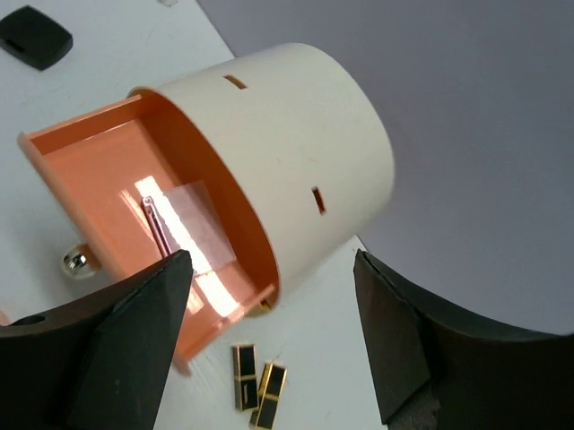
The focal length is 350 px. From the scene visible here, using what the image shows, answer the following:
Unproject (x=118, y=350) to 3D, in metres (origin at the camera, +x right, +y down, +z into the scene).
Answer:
(-0.042, 0.032, 0.086)

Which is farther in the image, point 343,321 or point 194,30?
point 194,30

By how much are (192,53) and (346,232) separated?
0.418 m

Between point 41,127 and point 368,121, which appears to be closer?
point 368,121

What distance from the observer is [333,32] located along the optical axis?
0.435 metres

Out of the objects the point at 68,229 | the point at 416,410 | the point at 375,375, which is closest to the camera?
the point at 416,410

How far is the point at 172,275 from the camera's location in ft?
0.413

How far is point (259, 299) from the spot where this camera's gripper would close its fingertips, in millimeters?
128

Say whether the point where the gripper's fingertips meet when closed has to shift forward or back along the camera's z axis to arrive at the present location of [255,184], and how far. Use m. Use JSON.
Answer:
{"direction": "forward", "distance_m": 0.094}

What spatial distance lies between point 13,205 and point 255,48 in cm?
39.6

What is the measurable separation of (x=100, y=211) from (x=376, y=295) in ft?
0.755

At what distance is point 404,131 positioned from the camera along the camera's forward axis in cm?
42.9

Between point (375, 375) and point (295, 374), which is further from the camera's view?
point (295, 374)

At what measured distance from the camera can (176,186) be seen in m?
0.295

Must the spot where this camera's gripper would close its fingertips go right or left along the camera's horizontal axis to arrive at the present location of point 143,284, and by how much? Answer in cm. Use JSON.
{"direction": "left", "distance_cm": 3.6}

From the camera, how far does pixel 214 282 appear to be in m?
0.284

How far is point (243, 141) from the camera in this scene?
24.8 cm

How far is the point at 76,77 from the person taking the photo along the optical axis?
1.532 feet

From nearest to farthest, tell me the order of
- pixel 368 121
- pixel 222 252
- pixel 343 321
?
pixel 222 252 → pixel 368 121 → pixel 343 321

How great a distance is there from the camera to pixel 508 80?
323 millimetres

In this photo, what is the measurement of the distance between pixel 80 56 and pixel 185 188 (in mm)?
342

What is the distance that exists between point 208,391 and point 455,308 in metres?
0.402

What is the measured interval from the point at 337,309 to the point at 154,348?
44.4 centimetres

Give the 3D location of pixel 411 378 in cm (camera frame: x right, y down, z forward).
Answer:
(3.0, 3.9, 8.5)

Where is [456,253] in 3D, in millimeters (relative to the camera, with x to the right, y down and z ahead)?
(222, 44, 457)

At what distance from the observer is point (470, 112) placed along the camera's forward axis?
36.0cm

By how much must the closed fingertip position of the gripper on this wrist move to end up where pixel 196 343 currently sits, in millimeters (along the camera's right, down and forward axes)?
(-59, 73, 105)
